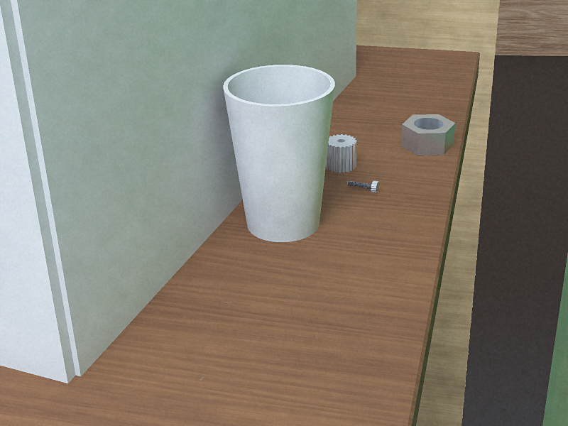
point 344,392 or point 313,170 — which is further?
point 313,170

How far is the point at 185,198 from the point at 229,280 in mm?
62

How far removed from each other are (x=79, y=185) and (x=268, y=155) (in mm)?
155

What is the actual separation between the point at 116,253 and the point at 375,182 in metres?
0.239

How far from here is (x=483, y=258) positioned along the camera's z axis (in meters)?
2.239

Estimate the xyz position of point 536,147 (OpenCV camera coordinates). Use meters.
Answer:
(0.756, -0.197, 2.769)

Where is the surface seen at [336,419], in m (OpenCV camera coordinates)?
(0.028, 0.110, 0.491)

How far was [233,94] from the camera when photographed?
63.6 centimetres

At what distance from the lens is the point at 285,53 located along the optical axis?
0.739m

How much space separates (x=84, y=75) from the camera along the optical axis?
48.2 cm

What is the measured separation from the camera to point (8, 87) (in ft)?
1.433

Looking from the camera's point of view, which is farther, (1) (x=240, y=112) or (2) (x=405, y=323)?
(1) (x=240, y=112)

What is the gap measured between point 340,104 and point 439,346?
0.800 meters

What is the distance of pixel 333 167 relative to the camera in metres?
0.744

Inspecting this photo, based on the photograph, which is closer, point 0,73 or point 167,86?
point 0,73

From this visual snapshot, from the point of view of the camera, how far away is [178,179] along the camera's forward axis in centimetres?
60.1

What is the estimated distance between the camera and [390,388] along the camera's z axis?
0.512 metres

